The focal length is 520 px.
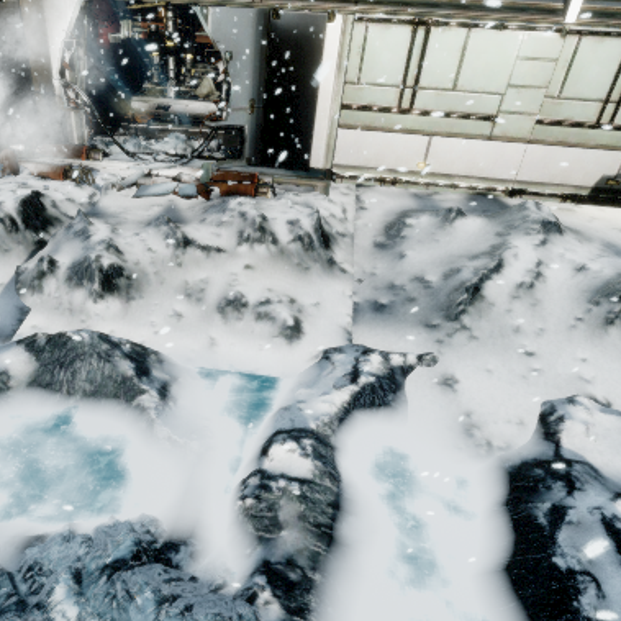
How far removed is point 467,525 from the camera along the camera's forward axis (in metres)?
5.56

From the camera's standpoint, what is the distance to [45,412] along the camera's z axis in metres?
6.00

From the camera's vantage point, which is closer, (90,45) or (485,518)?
(485,518)

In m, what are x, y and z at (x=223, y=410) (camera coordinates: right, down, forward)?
(-1.13, 1.30, 6.55)

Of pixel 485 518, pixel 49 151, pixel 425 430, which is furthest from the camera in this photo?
pixel 49 151

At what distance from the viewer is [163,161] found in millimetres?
11144

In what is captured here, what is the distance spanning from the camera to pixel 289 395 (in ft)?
22.3

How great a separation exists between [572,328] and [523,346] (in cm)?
86

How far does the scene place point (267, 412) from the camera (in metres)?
6.64

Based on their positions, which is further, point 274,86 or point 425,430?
point 274,86

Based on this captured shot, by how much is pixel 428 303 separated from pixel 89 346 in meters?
4.99

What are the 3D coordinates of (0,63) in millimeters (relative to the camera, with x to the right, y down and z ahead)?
(-6512, -5133, 10936)

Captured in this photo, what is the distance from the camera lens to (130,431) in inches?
232

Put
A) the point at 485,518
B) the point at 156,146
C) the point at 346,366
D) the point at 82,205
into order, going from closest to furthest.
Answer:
the point at 485,518
the point at 346,366
the point at 82,205
the point at 156,146

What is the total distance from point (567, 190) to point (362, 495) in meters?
8.70

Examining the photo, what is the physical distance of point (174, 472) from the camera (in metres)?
5.47

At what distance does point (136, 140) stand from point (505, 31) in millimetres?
7334

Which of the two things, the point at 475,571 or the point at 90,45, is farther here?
the point at 90,45

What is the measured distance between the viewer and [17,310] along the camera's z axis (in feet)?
24.2

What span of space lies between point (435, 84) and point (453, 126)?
865mm

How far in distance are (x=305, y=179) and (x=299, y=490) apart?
24.3 feet

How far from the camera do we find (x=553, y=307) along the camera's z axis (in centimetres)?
836

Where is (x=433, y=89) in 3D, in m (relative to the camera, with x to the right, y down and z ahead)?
(2.18, -4.02, 10.89)
